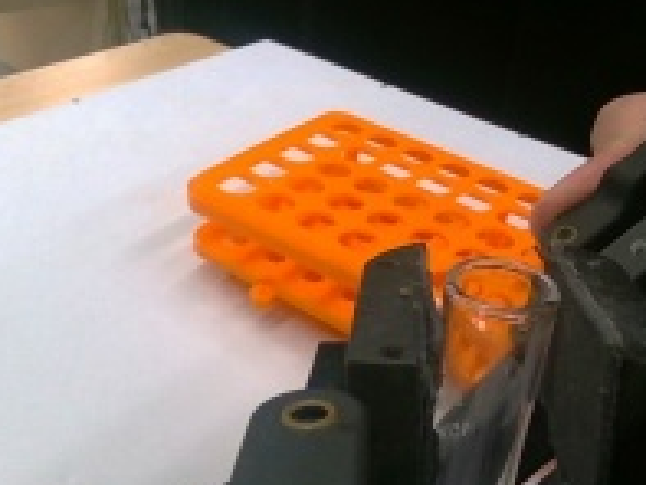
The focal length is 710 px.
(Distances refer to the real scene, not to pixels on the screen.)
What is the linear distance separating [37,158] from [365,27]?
1002mm

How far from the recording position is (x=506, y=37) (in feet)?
3.762

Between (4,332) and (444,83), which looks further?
(444,83)

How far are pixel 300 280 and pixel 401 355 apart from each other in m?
0.251

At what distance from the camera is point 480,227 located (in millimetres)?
323

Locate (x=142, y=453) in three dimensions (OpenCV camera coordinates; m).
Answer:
(-0.066, 0.079, 0.268)

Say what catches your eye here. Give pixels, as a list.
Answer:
- clear glass test tube (483, 394)

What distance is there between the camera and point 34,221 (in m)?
0.388

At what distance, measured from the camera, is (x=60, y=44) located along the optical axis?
2018 millimetres

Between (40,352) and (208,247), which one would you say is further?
(208,247)

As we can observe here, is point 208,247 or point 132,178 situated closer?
point 208,247

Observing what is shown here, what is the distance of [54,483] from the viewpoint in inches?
10.06

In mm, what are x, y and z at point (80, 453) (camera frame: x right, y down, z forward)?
(-87, 78, 267)

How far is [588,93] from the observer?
107.9 cm

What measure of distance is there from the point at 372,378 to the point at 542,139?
1.155 m

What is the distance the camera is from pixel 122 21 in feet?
6.136

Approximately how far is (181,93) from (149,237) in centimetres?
18.5

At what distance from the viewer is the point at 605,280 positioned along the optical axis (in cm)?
9.1
